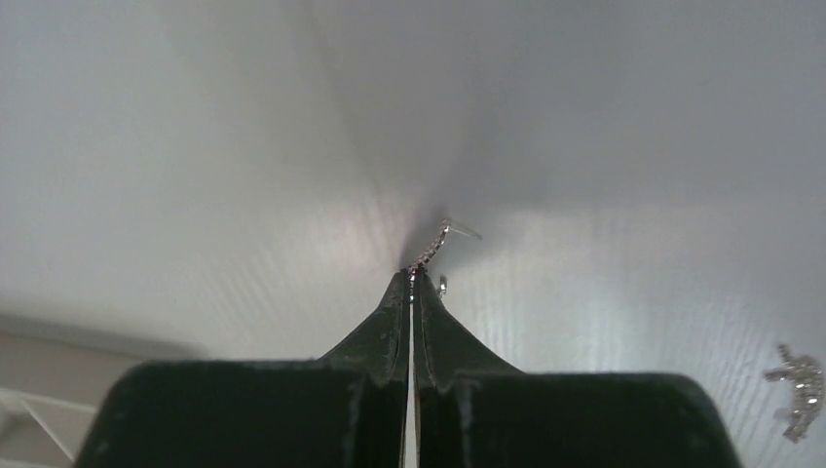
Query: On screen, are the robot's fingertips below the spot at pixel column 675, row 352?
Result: No.
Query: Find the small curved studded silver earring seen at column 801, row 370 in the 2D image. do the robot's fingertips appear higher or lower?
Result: The robot's fingertips are higher in the 2D image.
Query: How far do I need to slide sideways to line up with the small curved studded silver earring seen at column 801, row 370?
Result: 138 mm right to line up with the small curved studded silver earring seen at column 801, row 370.
